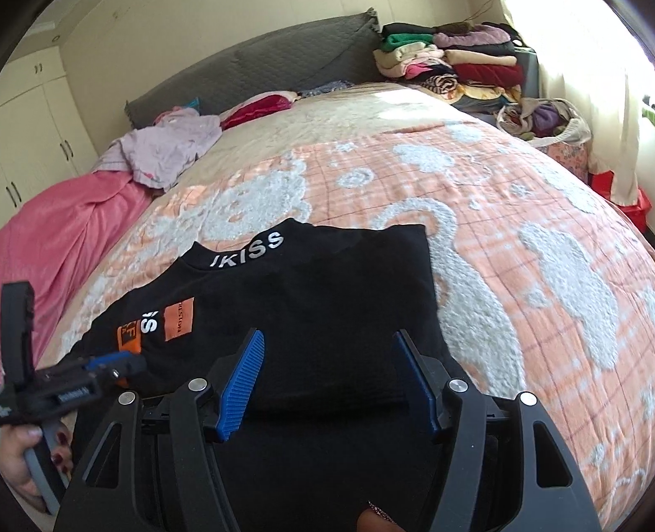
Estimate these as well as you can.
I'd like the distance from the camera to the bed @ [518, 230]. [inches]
8.7
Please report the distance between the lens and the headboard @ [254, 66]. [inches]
55.2
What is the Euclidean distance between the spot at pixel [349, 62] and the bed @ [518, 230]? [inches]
72.5
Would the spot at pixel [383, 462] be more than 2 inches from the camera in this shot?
Yep.
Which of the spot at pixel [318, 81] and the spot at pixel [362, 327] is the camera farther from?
spot at pixel [318, 81]
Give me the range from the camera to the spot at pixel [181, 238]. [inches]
15.4
